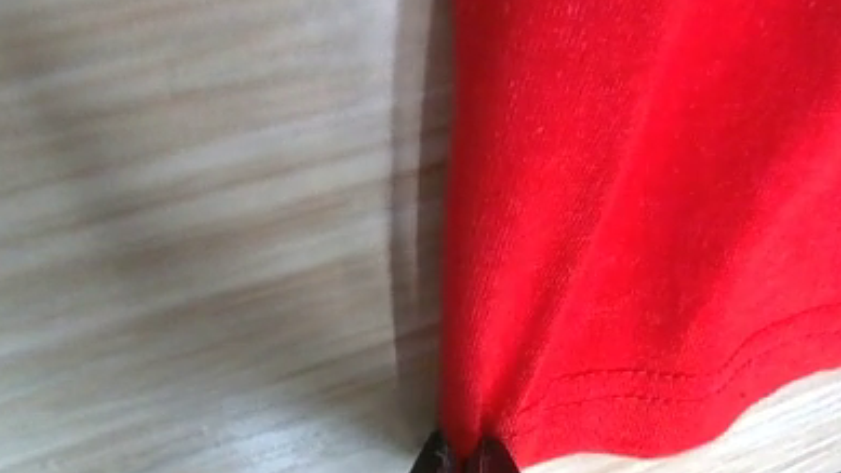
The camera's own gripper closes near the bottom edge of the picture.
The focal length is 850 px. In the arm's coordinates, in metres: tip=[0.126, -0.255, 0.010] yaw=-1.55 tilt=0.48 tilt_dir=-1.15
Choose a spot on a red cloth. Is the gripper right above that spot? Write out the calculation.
Red cloth: at (807, 91)
Spot straight below the gripper: (459, 445)
Error right in the picture ≈ 0.058 m
Error up in the picture ≈ 0.057 m
Picture right, in the arm's axes = (cos(yaw), sin(yaw)) = (cos(-1.55), sin(-1.55)) = (0.021, -1.000)
Picture up, in the arm's axes = (-sin(yaw), cos(yaw)) = (1.000, 0.021)
Move = error right * picture right + error up * picture up = 0.058 * (0.021, -1.000) + 0.057 * (1.000, 0.021) = (0.058, -0.057) m
New position = tip + move = (0.126, -0.255) + (0.058, -0.057) = (0.184, -0.312) m
Distance to move = sqrt(0.058^2 + (-0.057)^2) = 0.081 m
Lined up (within 0.02 m)? 0.081 >= 0.02, so no
